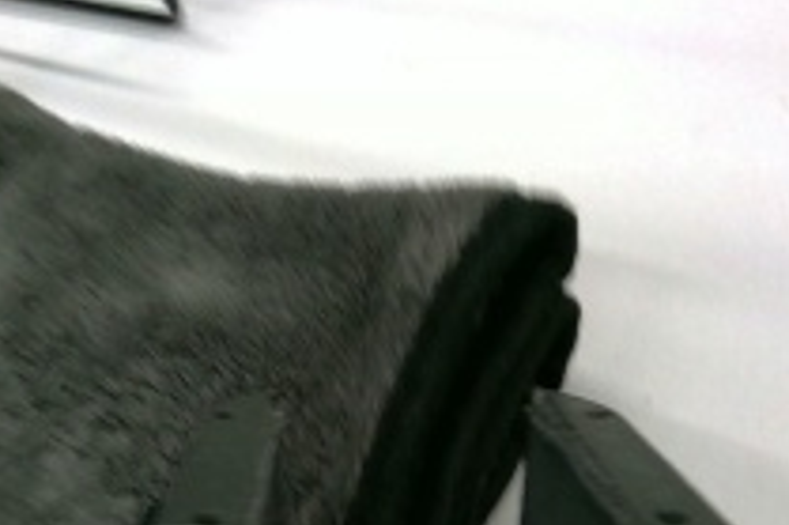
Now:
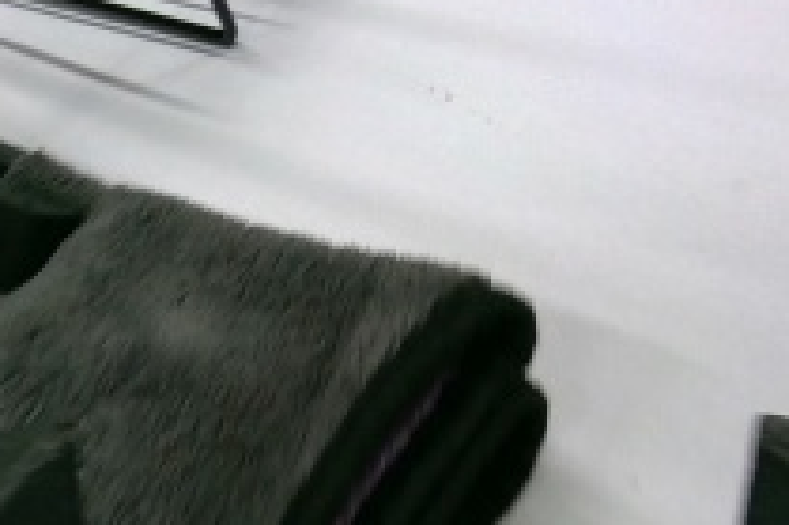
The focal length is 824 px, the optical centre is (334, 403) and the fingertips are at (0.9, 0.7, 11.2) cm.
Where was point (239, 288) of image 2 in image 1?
[250, 238]
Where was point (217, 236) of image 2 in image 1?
[212, 187]
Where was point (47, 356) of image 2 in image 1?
[52, 321]
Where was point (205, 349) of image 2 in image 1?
[229, 301]
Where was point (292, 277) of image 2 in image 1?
[308, 218]
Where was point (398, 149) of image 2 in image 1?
[366, 113]
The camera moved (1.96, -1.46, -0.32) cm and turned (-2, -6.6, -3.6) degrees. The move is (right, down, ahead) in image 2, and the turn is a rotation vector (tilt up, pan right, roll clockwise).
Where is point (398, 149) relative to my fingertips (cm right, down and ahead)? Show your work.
Match in image 1: (366, 113)
Lens distortion: small
Without the rotation = (366, 113) rotated by (2, 6.6, 3.6) degrees = (483, 82)
Shift in x = 483 − 398 = 85 px
Pixels from centre = 483 − 334 = 149 px
Depth = (focal length × move right − pixels from centre × move ahead) ÷ shift = (824 × 1.96 − 149 × (-0.32)) ÷ 85 = (1615.04 − (-47.68)) ÷ 85 = 1662.72 ÷ 85 = 19.6 cm
Right of the camera = (x − centre x) × depth ÷ focal length = (398 − 334) × 19.6 ÷ 824 = 1.5 cm
Down from the camera = (y − centre y) × depth ÷ focal length = (149 − 403) × 19.6 ÷ 824 = -6.0 cm
Offset = (right, down, depth) − fingertips = (1.5, -6.0, 19.6) − (0.9, 0.7, 11.2) = (0.6, -6.7, 8.4) cm
Between the fingers? no
